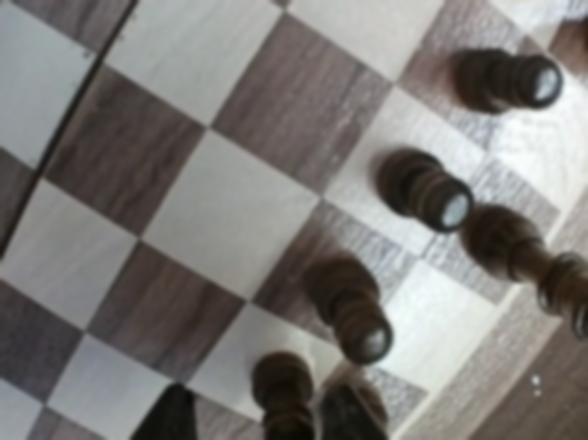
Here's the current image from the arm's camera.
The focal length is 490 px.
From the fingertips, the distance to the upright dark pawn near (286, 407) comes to 0.3 in.
